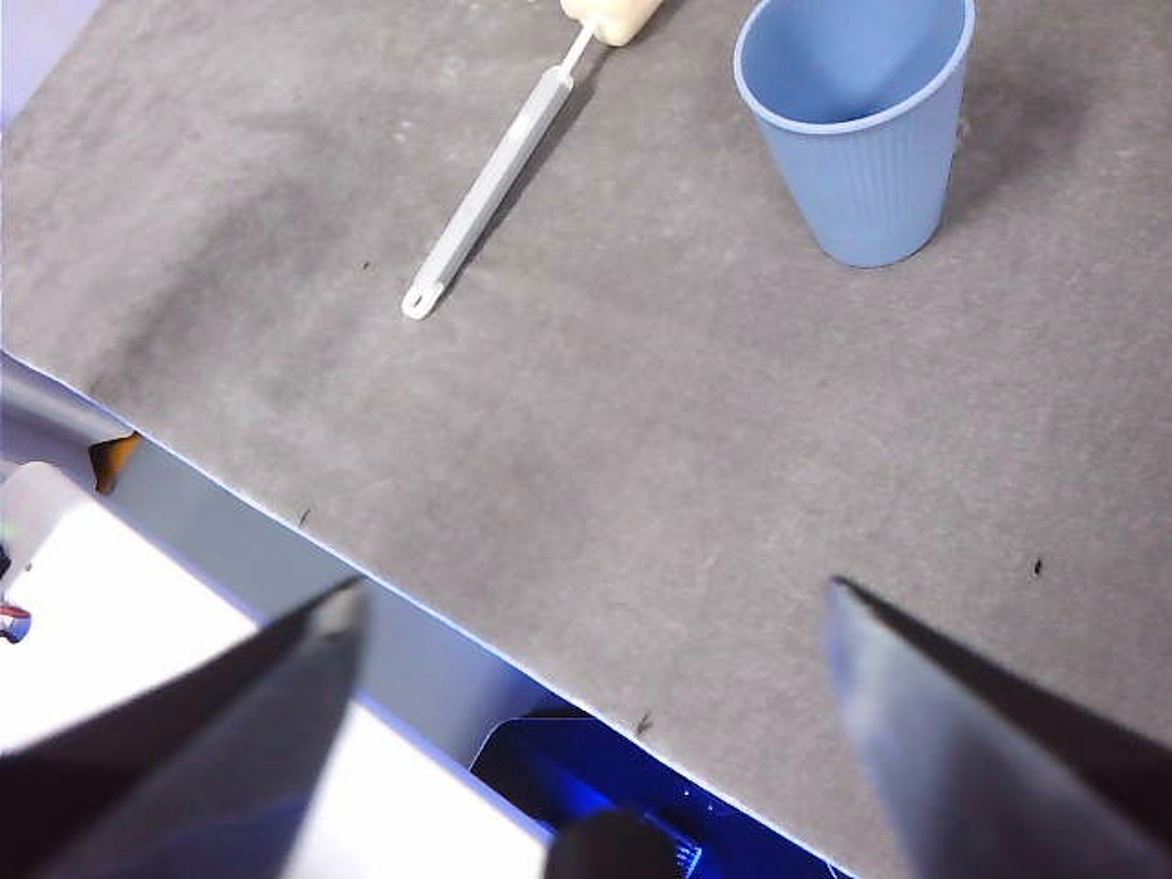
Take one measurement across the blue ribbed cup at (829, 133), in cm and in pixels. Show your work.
Real size ≈ 6.8 cm
Endpoints: (762, 133), (954, 133)
Apparent size = 954 - 762 = 192 px
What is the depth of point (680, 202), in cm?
42.9
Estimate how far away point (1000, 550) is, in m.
0.312
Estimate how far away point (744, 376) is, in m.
0.378
